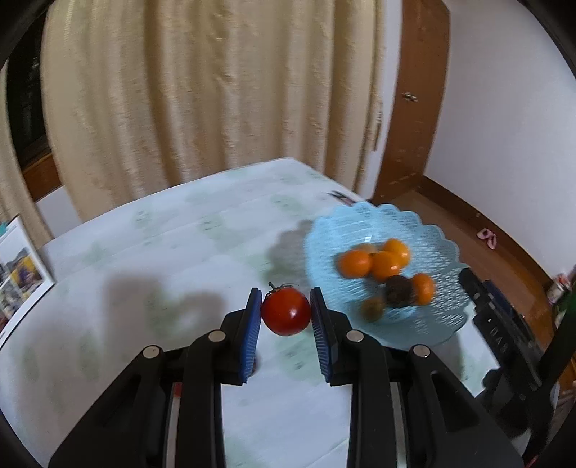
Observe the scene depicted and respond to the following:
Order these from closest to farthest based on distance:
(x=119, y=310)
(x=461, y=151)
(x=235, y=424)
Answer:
1. (x=235, y=424)
2. (x=119, y=310)
3. (x=461, y=151)

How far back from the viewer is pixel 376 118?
2.637 feet

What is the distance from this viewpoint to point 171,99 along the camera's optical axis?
0.40 meters

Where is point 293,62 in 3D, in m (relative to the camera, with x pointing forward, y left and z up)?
(0.536, -0.027, 0.553)

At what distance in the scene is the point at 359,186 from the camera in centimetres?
103.8

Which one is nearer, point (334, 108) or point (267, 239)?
point (267, 239)

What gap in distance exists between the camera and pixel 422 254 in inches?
10.90

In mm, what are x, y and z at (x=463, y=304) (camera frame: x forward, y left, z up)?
(181, -201, -75)

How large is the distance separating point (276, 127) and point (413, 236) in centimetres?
61.9

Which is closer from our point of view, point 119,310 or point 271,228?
point 119,310

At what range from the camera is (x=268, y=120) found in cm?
70.5

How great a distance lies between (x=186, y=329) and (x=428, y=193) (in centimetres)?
258.1

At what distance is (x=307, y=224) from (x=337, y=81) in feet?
2.28

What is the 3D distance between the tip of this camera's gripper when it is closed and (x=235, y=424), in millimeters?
139

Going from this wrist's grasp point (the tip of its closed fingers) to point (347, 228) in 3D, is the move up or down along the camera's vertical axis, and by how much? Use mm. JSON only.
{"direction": "up", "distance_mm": 48}

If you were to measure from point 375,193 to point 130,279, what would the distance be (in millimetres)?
1667

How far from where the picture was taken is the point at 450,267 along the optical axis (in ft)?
0.77

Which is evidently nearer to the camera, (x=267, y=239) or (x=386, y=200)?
(x=267, y=239)

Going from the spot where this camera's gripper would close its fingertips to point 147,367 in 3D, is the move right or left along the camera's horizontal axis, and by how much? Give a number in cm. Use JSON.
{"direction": "left", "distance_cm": 4.8}

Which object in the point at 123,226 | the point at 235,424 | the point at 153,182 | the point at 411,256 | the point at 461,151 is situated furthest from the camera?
the point at 461,151

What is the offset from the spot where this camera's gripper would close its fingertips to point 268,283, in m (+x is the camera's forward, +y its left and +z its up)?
(0.134, 0.020, -0.021)

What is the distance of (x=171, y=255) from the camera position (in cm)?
29.1

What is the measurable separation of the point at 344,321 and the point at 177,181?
2.065 ft

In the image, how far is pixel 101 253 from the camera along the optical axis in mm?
282

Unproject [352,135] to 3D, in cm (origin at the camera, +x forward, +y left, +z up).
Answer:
(82.7, -27.9, 42.7)

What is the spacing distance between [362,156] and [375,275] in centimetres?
83.4

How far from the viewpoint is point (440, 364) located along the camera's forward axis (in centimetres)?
5.6
